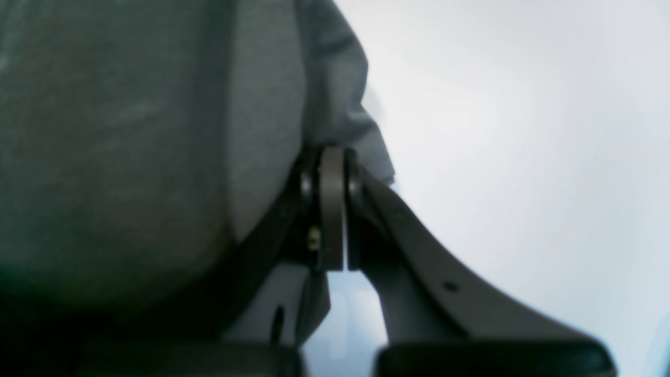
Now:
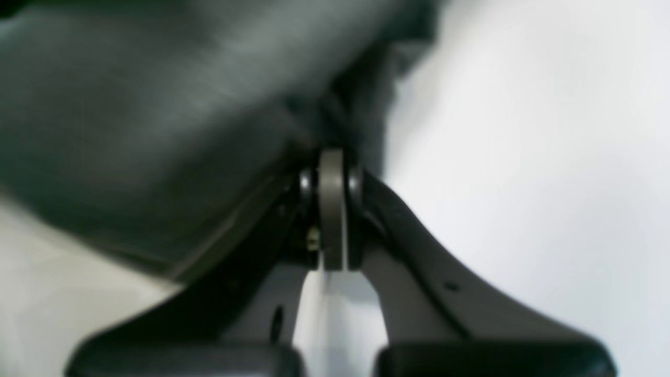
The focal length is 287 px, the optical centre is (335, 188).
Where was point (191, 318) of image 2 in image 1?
on the gripper
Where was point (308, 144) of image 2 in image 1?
moved
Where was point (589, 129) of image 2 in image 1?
hidden
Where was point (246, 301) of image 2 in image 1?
on the gripper
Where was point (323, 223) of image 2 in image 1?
on the gripper
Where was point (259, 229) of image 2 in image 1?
on the gripper
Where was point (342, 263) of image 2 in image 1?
on the gripper
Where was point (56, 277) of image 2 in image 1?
out of view
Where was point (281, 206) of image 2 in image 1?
on the gripper
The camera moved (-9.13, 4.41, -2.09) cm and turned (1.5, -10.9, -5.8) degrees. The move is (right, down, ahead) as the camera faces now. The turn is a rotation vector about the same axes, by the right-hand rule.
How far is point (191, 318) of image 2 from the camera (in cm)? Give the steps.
In image 1: it moves with the camera, so can't triangulate
Depth by eye ≈ 5.0 cm
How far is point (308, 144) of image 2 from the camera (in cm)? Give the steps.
In image 1: it moved, so can't triangulate
Depth by eye ≈ 11.3 cm
